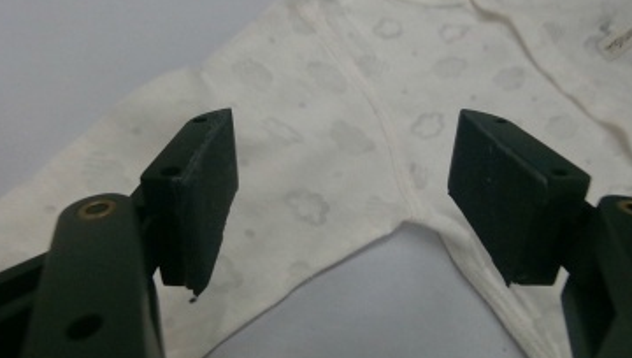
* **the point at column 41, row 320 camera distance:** 5.3 cm
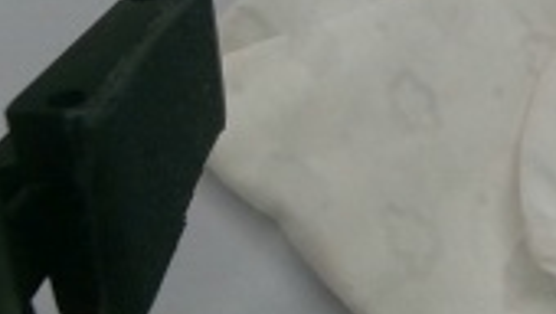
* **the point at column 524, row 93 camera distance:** 18.5 cm
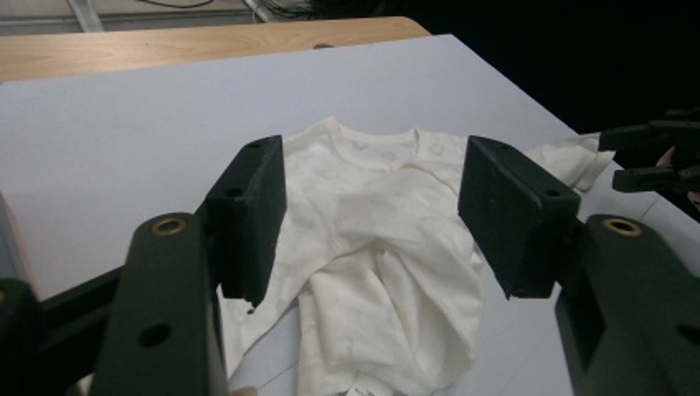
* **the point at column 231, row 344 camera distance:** 20.7 cm
